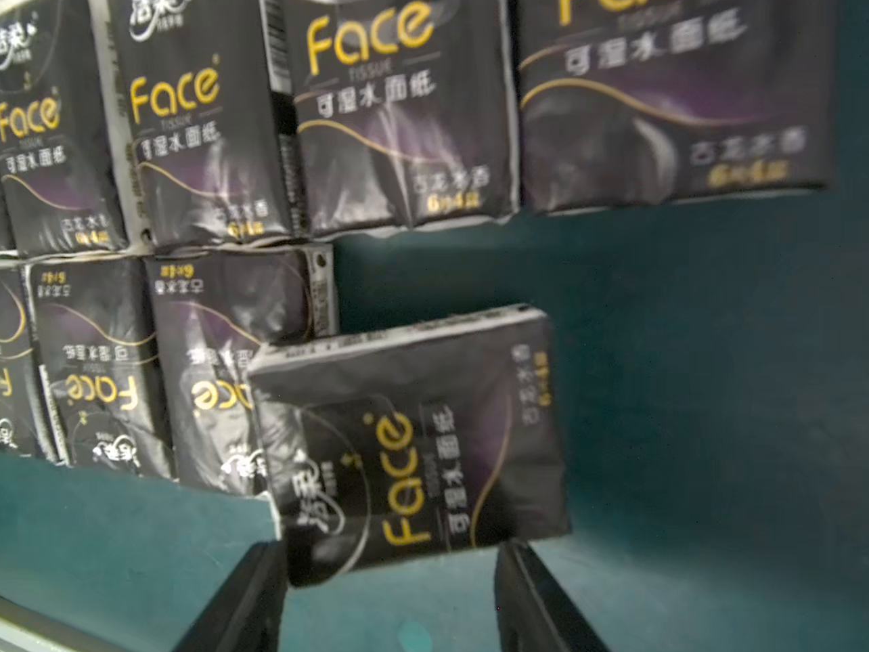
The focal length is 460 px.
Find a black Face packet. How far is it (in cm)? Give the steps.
Location: (231, 302)
Opposite edges: (239, 253), (258, 494)
Span in pixels = √((258 − 239)² + (494 − 253)²) = 242 px
Actual span ≈ 6.0 cm
Distance from the camera = focal length × actual span / span in pixels = 460 × 6.0 / 242 = 11.4 cm
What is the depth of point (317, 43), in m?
0.09
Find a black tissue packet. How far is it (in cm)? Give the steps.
Location: (407, 418)
Opposite edges: (269, 470), (554, 415)
Span in pixels = √((554 − 269)² + (470 − 415)²) = 290 px
Actual span ≈ 5.7 cm
Distance from the camera = focal length × actual span / span in pixels = 460 × 5.7 / 290 = 9.0 cm
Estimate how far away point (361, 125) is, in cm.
9.4
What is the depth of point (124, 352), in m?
0.13
